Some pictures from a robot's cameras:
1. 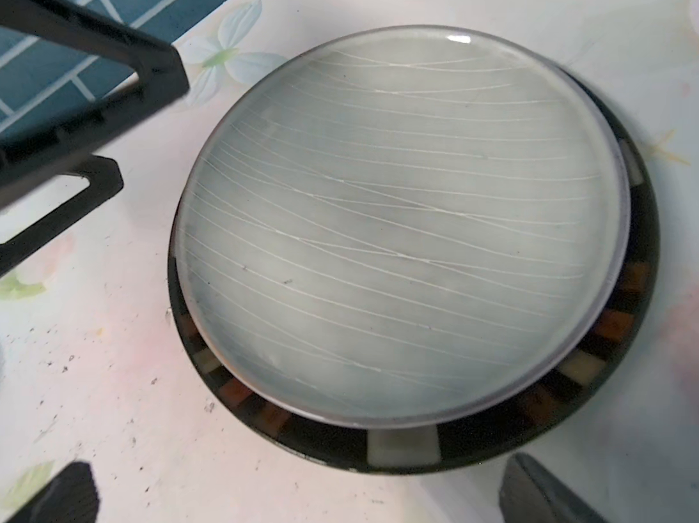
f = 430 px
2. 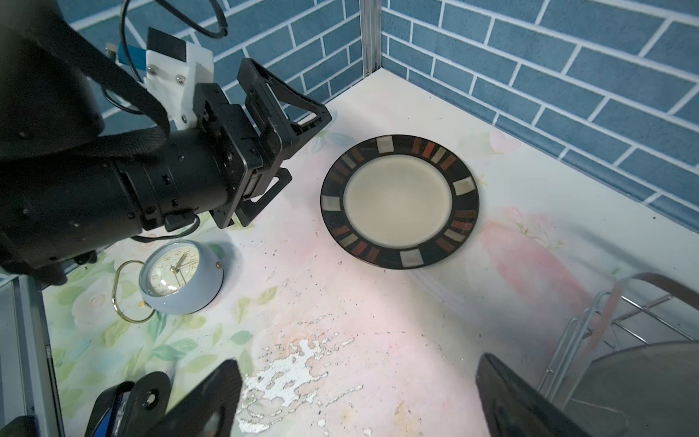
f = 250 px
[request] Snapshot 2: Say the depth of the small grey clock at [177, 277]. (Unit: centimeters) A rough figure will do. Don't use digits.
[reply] Thirty centimetres
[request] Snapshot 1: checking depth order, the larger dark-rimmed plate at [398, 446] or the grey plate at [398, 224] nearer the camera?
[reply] The larger dark-rimmed plate
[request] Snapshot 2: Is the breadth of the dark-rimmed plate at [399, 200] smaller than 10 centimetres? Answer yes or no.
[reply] No
